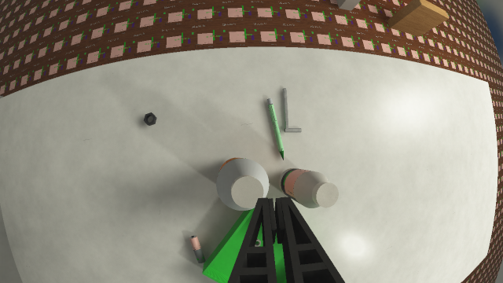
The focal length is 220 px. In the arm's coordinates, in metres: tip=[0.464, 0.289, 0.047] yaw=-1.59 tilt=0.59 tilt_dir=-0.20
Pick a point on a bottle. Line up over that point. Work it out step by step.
Bottle: pixel (243, 185)
Spot straight below the gripper: (247, 179)
Offset right in the image ≈ -0.003 m
Offset up in the image ≈ -0.005 m
Image right, in the arm's axes = (cos(yaw), sin(yaw)) = (cos(-1.59), sin(-1.59)) = (-0.019, -1.000)
Image up, in the arm's axes = (-sin(yaw), cos(yaw)) = (1.000, -0.019)
Move = offset right × image right + offset up × image up = -0.003 × (-0.019, -1.000) + (-0.005) × (1.000, -0.019) = (-0.005, 0.003) m
New position = tip + move = (0.464, 0.289) + (-0.005, 0.003) = (0.459, 0.292) m
Distance to move = √((-0.005)² + 0.003²) = 0.006 m
Lined up to begin with (within 0.02 m)? 0.006 < 0.02, so yes
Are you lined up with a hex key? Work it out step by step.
Hex key: pixel (287, 115)
Spot straight below the gripper: (247, 179)
Offset right in the image ≈ 0.087 m
Offset up in the image ≈ 0.091 m
Image right, in the arm's axes = (cos(yaw), sin(yaw)) = (cos(-1.59), sin(-1.59)) = (-0.019, -1.000)
Image up, in the arm's axes = (-sin(yaw), cos(yaw)) = (1.000, -0.019)
Move = offset right × image right + offset up × image up = 0.087 × (-0.019, -1.000) + 0.091 × (1.000, -0.019) = (0.089, -0.089) m
New position = tip + move = (0.464, 0.289) + (0.089, -0.089) = (0.553, 0.200) m
Distance to move = √(0.089² + (-0.089)²) = 0.126 m
Lined up (within 0.02 m)? 0.126 ≥ 0.02, so no
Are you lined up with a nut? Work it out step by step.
Nut: pixel (147, 117)
Spot straight below the gripper: (247, 179)
Offset right in the image ≈ -0.154 m
Offset up in the image ≈ 0.087 m
Image right, in the arm's axes = (cos(yaw), sin(yaw)) = (cos(-1.59), sin(-1.59)) = (-0.019, -1.000)
Image up, in the arm's axes = (-sin(yaw), cos(yaw)) = (1.000, -0.019)
Move = offset right × image right + offset up × image up = -0.154 × (-0.019, -1.000) + 0.087 × (1.000, -0.019) = (0.090, 0.152) m
New position = tip + move = (0.464, 0.289) + (0.090, 0.152) = (0.554, 0.441) m
Distance to move = √(0.090² + 0.152²) = 0.177 m
Lined up (within 0.02 m)? 0.177 ≥ 0.02, so no
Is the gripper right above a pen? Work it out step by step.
Pen: pixel (276, 126)
Spot straight below the gripper: (247, 179)
Offset right in the image ≈ 0.067 m
Offset up in the image ≈ 0.069 m
Image right, in the arm's axes = (cos(yaw), sin(yaw)) = (cos(-1.59), sin(-1.59)) = (-0.019, -1.000)
Image up, in the arm's axes = (-sin(yaw), cos(yaw)) = (1.000, -0.019)
Move = offset right × image right + offset up × image up = 0.067 × (-0.019, -1.000) + 0.069 × (1.000, -0.019) = (0.068, -0.068) m
New position = tip + move = (0.464, 0.289) + (0.068, -0.068) = (0.532, 0.221) m
Distance to move = √(0.068² + (-0.068)²) = 0.096 m
Lined up (within 0.02 m)? 0.096 ≥ 0.02, so no
